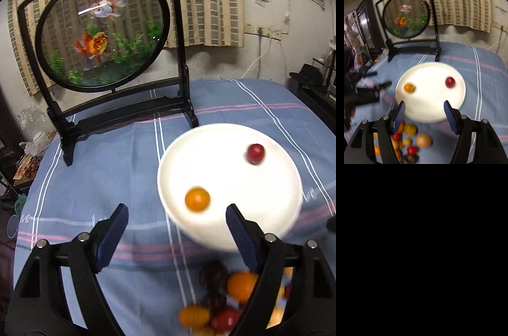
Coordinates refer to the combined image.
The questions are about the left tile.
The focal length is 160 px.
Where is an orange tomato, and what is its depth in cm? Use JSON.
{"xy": [197, 199], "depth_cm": 21.6}
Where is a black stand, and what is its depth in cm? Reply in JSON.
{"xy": [124, 113], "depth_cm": 37.7}
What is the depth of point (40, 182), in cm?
29.7
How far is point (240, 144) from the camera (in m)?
0.311
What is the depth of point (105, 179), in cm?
29.7
